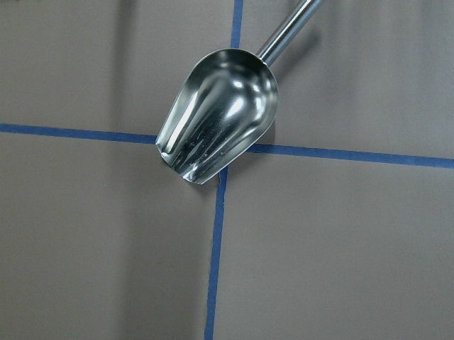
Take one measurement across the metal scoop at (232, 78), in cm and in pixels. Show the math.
True size ~ 8.8 cm
Edge pixels: (199, 61), (277, 102)
Apparent size = sqrt((277 - 199)**2 + (102 - 61)**2) = 88 px
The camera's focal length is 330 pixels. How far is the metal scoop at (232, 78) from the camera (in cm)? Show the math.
Depth = focal length * true size / apparent size = 330 * 8.8 / 88 = 33.0 cm
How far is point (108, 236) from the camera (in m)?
0.375
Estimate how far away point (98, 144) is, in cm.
37.8
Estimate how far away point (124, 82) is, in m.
0.377
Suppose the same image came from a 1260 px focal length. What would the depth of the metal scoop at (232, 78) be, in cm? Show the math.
Depth = focal length * true size / apparent size = 1260 * 8.8 / 88 = 126.0 cm
